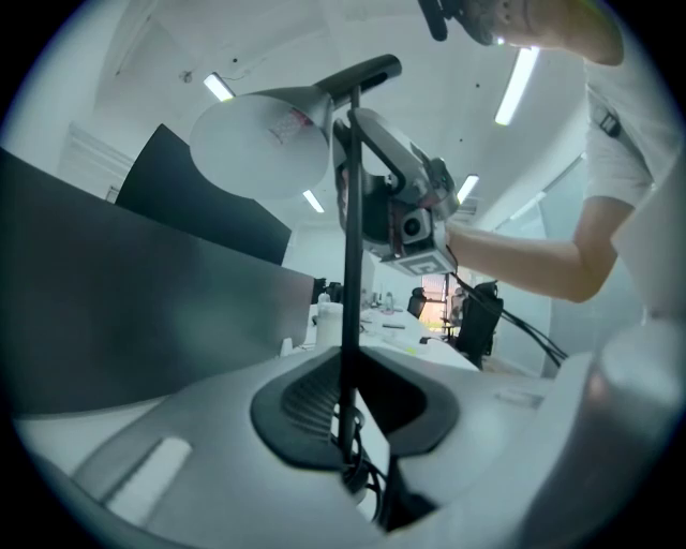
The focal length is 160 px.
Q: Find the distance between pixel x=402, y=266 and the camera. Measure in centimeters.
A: 18.2 cm.
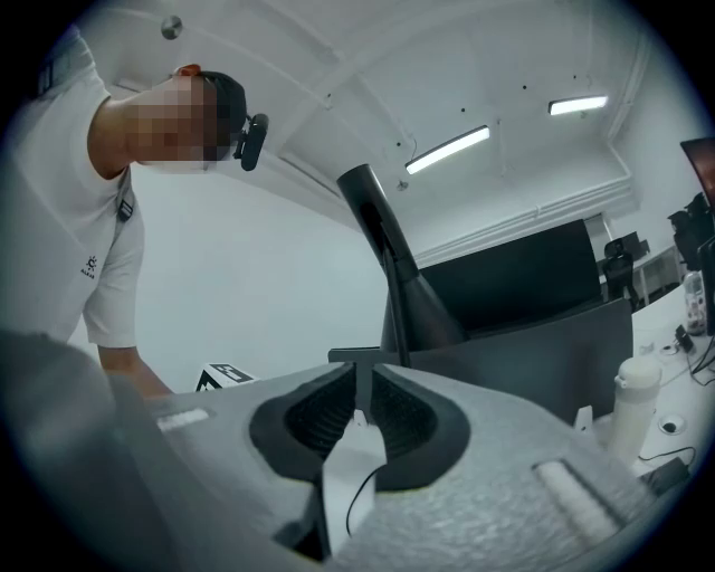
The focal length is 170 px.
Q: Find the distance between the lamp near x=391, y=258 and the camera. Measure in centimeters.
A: 19.5 cm.
